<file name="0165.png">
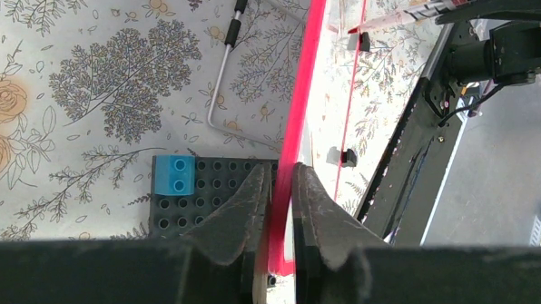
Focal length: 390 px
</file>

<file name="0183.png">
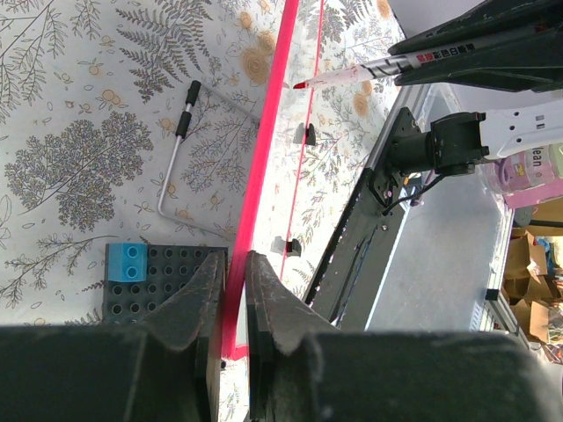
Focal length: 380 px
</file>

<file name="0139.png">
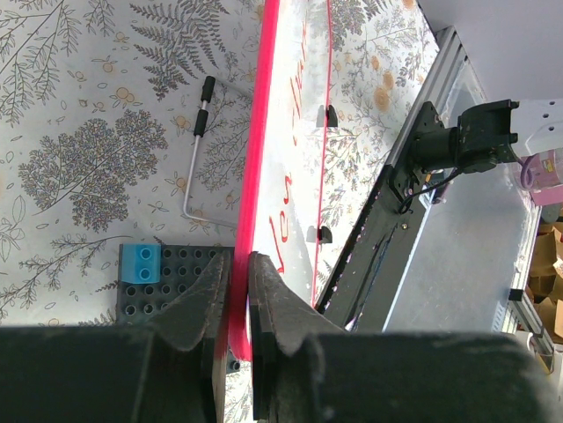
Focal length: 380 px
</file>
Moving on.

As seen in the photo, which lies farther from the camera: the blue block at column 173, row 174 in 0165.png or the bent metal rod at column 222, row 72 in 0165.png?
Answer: the bent metal rod
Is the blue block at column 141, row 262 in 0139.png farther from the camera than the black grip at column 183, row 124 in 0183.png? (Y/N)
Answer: N
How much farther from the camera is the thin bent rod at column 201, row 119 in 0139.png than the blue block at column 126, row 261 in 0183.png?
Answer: 6.3 centimetres
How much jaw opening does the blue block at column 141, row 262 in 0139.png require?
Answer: 3.3 centimetres
